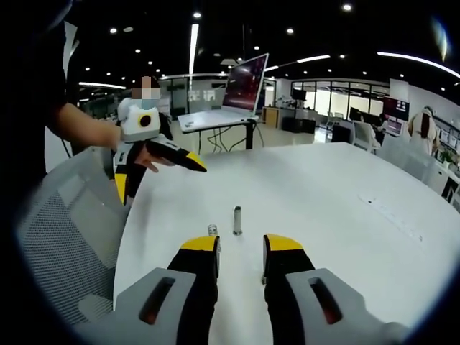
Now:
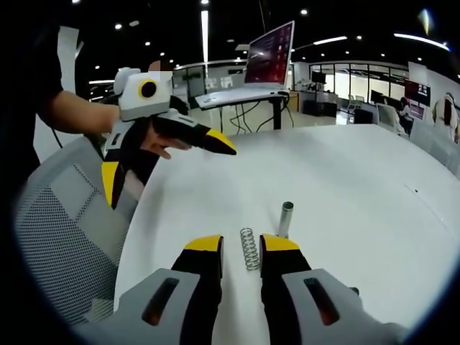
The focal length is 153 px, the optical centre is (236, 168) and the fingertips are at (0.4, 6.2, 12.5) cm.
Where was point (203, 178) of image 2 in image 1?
[184, 190]
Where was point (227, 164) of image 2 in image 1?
[203, 179]
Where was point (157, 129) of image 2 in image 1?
[149, 149]
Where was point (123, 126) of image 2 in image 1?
[126, 146]
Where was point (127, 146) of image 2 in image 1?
[129, 162]
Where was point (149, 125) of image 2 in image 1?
[143, 146]
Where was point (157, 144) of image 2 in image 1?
[147, 160]
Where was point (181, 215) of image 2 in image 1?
[166, 218]
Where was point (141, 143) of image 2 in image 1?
[136, 158]
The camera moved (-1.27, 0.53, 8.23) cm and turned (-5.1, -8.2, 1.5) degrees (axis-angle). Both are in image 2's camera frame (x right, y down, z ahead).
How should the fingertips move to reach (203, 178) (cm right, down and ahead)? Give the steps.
In image 1: (184, 190)
Lens distortion: small
Corrected for the turn = (184, 190) rotated by (5.1, 8.2, -1.5) degrees = (208, 177)
Shift in x = 208 - 203 = 5 px, too small to triangulate
Depth ~ 30.3 cm
Right of the camera = (x - centre x) * depth / focal length = (203 - 236) * 30.3 / 153 = -6.5 cm
Down from the camera = (y - centre y) * depth / focal length = (178 - 168) * 30.3 / 153 = 2.0 cm
Offset = (right, down, depth) - fingertips = (-6.5, 2.0, 30.3) - (0.4, 6.2, 12.5) = (-6.9, -4.2, 17.8) cm
If I closed now, would that point be between the fingertips? no
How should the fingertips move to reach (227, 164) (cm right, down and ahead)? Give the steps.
In image 1: (203, 179)
Lens distortion: small
Corrected for the turn = (203, 179) rotated by (5.1, 8.2, -1.5) degrees = (226, 166)
Shift in y = 166 - 164 = 2 px, too small to triangulate
Depth ~ 34.9 cm
Right of the camera ~ -2.1 cm
Down from the camera ~ -1.1 cm
Offset = (right, down, depth) - fingertips = (-2.1, -1.1, 34.9) - (0.4, 6.2, 12.5) = (-2.5, -7.3, 22.4) cm
If I closed now, would that point be between the fingertips? no
